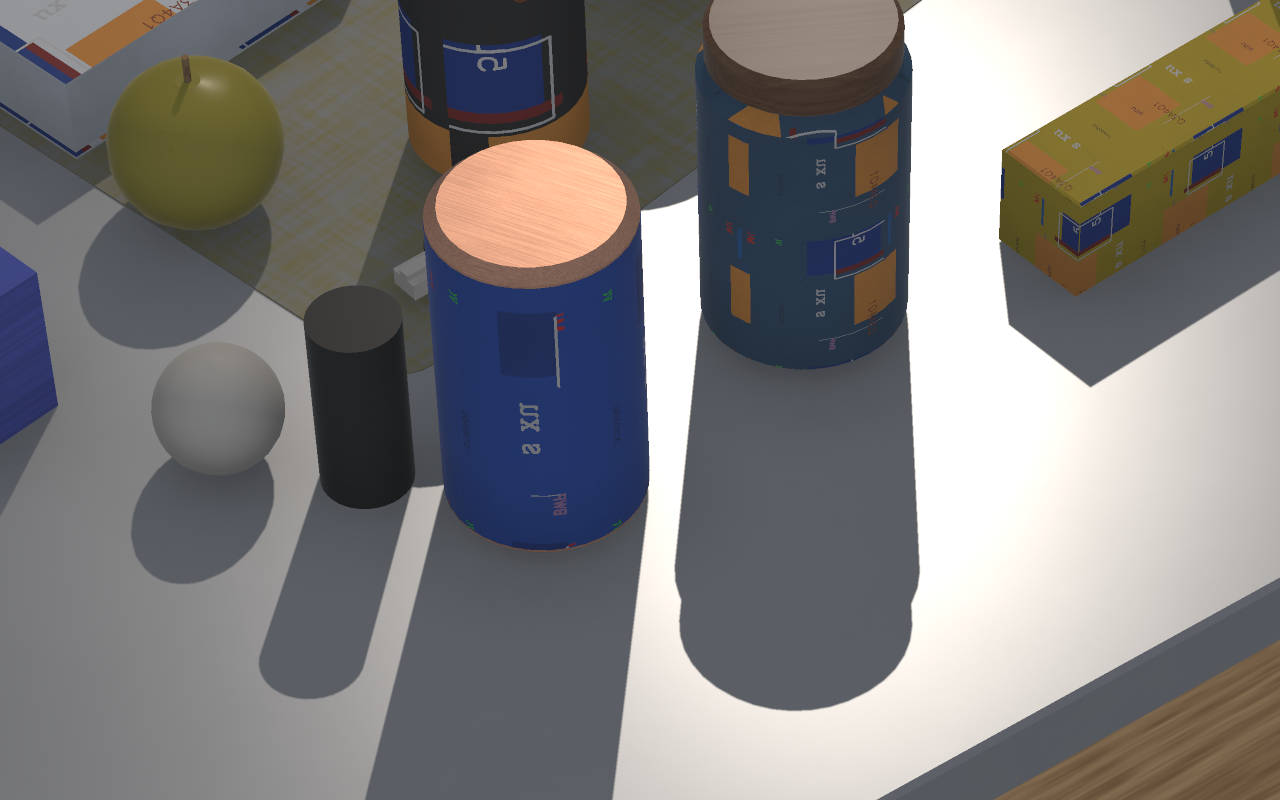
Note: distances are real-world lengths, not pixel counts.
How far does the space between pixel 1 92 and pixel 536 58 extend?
204 millimetres

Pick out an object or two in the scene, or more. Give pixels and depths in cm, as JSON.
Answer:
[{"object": "cylinder", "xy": [360, 396], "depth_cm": 143.9}, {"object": "can", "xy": [538, 344], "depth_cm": 138.9}]

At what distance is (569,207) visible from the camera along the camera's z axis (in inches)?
54.79

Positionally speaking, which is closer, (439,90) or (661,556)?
(661,556)

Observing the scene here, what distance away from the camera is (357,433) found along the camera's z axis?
1.450 m

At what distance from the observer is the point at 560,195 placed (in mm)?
1396

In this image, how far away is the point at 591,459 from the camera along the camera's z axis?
1.429m

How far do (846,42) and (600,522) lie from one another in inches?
6.65

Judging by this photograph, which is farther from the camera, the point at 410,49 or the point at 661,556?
the point at 410,49

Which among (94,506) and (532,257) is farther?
(94,506)

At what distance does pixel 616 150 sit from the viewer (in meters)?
1.595

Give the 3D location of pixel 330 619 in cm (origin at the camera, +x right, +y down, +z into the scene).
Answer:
(-9.7, 6.9, 143.9)

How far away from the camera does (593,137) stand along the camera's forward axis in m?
1.600

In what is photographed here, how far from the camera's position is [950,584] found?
4.734ft

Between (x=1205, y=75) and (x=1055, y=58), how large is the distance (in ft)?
0.281

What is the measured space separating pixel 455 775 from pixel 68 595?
0.146 metres

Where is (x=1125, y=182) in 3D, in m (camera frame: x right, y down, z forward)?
(0.160, -0.072, 1.517)

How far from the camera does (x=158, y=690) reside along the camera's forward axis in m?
1.420
